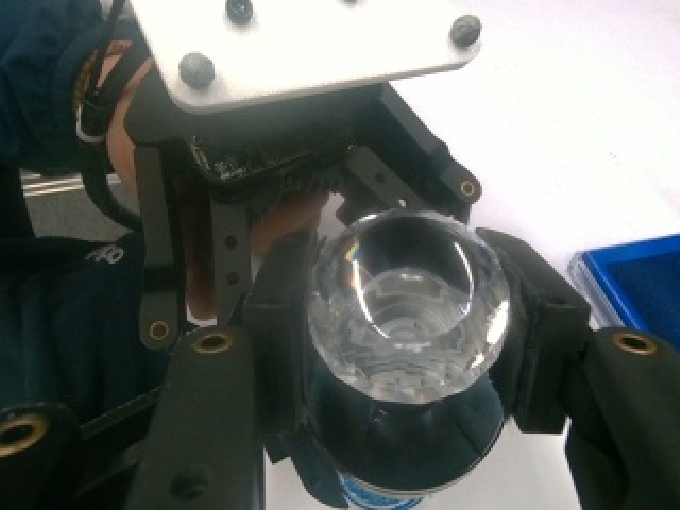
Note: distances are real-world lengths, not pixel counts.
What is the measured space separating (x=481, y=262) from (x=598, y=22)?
0.409 m

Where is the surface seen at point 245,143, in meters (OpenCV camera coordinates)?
(-0.025, -0.030, 0.124)

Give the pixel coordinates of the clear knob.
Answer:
(409,304)

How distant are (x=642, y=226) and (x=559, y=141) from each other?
77 millimetres

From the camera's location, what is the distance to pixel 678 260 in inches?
8.35

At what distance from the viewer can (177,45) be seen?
3.20 inches

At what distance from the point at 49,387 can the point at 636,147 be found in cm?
35.5

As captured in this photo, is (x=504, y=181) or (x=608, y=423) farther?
(x=504, y=181)

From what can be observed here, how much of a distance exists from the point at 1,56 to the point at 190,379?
0.214 m

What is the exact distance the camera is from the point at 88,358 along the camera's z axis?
0.789 ft

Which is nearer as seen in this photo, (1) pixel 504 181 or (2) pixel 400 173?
(2) pixel 400 173

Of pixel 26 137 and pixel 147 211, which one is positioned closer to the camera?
pixel 147 211

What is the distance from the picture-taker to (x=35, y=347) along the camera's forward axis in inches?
9.32

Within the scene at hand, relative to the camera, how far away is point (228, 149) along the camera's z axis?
124mm

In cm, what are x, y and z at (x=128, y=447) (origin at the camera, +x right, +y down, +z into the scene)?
(-2.9, 2.6, 6.4)

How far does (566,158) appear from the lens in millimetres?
279

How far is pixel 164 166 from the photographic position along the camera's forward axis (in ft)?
0.424

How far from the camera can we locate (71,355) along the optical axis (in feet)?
0.787
